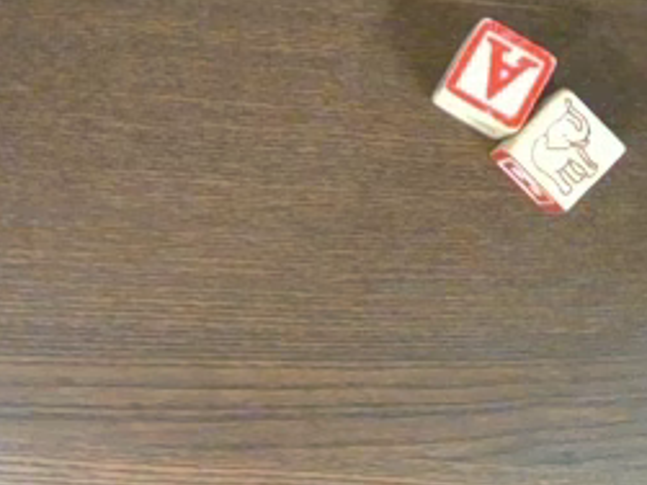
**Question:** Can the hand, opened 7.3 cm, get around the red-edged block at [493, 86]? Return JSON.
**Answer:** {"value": true}

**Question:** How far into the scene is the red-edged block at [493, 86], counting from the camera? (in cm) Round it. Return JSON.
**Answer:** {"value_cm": 29}

